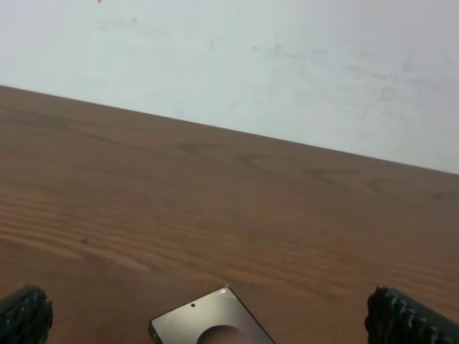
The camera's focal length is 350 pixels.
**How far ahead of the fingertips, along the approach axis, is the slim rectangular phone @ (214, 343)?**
109 millimetres.

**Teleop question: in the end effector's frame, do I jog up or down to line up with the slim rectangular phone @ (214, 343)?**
Down.

